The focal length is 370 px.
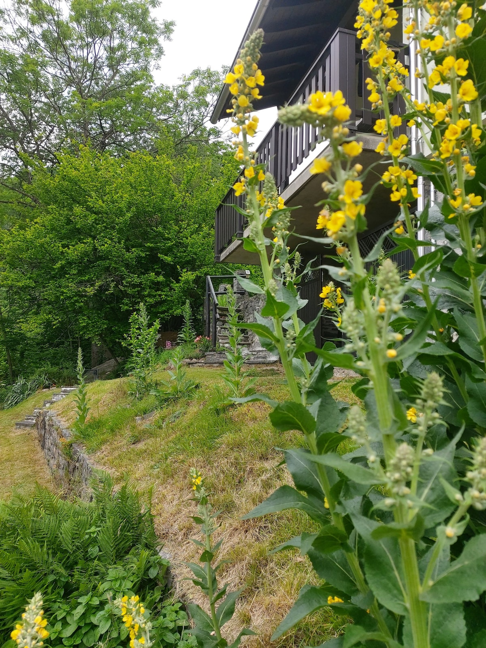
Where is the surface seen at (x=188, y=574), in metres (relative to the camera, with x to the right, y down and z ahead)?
(-0.33, 1.55, 2.29)

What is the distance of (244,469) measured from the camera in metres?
3.03

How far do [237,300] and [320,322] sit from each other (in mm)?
2414

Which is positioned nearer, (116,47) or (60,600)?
(60,600)

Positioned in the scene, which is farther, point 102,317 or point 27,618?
point 102,317

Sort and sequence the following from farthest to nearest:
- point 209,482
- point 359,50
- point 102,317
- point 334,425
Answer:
point 102,317 > point 359,50 > point 209,482 > point 334,425

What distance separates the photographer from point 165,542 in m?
2.72

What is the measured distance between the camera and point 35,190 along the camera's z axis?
14094 millimetres

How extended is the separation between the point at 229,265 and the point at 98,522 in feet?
34.2

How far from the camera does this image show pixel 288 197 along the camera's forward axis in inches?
183

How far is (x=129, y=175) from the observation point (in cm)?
1399

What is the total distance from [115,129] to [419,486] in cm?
2024

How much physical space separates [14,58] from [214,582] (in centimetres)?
2082

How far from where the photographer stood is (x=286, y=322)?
3.92ft

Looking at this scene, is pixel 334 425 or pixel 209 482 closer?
pixel 334 425

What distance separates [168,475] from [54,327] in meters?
12.0

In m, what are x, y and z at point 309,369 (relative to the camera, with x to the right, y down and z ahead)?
(0.25, 0.17, 1.38)

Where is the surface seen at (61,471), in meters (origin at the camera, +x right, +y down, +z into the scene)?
(-2.73, 2.21, 5.57)

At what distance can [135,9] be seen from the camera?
17.0 meters

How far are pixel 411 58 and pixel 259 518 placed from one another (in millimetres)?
4243

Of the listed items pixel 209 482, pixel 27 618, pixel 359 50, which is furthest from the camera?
pixel 359 50

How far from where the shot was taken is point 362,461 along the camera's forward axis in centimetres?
101

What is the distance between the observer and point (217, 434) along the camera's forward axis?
12.2 feet
